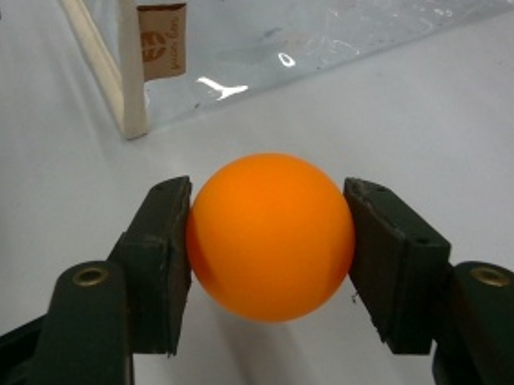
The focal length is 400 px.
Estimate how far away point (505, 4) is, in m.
0.226
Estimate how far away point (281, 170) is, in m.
0.077
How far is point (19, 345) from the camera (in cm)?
6.3
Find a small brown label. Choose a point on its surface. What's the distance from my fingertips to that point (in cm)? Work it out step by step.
Where the fingertips would meet: pixel (265, 208), depth ≈ 11.2 cm
Small brown label: pixel (161, 42), depth ≈ 14.0 cm
Forward = object depth − fingertip depth = 14.0 − 11.2 = 2.8 cm
Right of the fingertips ≈ -3.5 cm
Down from the fingertips ≈ -5.7 cm
Total distance = √(forward² + right² + down²) = √(2.8² + (-3.5)² + (-5.7)²) = 7.3 cm
